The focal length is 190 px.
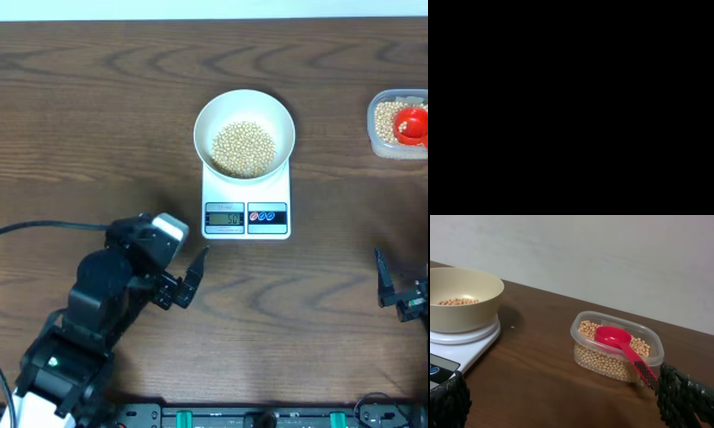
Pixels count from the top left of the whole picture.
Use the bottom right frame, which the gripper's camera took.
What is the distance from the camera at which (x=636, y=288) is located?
590mm

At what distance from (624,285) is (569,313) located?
194 mm

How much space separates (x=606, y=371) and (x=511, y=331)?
0.689 ft

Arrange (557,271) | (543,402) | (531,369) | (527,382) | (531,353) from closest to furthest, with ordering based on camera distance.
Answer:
(543,402) → (527,382) → (531,369) → (531,353) → (557,271)

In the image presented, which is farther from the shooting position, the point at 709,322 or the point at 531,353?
the point at 709,322

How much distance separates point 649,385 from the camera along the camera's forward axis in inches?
9.77

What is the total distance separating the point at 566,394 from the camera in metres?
0.300

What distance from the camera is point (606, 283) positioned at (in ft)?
1.957

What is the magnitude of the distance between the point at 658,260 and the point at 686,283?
10.6 cm

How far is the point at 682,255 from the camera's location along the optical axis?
1.749ft

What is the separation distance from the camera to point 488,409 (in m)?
0.248

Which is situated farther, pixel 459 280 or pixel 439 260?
pixel 439 260

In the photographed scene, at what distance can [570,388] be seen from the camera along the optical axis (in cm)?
31.2

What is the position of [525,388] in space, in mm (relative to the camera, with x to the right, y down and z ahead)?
(-73, 103, 292)

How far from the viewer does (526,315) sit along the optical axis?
1.558ft

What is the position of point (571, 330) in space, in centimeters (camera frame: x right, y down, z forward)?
(-0.1, 1.5, 33.5)

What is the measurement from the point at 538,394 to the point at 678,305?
1.655 feet
